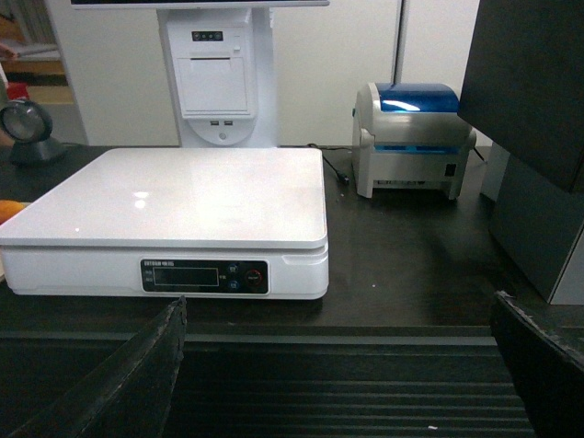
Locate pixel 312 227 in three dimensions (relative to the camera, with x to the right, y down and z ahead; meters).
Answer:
(0.021, 0.010, 0.392)

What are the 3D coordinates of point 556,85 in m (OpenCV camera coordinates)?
(0.222, -0.112, 0.308)

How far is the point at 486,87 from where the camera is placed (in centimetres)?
43.4

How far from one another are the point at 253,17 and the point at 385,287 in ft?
1.489

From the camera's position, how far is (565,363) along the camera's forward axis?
0.072 meters

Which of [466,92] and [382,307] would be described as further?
[466,92]

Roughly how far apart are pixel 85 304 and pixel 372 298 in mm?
323

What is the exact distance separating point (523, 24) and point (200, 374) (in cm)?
49.7

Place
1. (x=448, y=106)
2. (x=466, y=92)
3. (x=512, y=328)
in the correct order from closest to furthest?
1. (x=512, y=328)
2. (x=466, y=92)
3. (x=448, y=106)

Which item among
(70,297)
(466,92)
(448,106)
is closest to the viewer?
(70,297)

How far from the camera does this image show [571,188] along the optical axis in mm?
289

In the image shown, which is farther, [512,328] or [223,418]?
[223,418]

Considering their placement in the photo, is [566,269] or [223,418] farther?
[223,418]

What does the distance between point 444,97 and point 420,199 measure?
0.170 meters

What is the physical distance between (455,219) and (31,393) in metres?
0.618

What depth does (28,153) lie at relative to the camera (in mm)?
801

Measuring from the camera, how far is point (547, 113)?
317mm

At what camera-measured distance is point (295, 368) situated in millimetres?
411

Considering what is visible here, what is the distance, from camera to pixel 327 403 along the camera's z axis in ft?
1.426

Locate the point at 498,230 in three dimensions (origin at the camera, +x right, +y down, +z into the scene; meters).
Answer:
(0.292, 0.017, 0.520)

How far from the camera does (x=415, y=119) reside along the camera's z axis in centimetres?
57.5

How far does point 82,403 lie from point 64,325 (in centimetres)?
39.5

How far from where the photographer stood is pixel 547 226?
15.78 inches
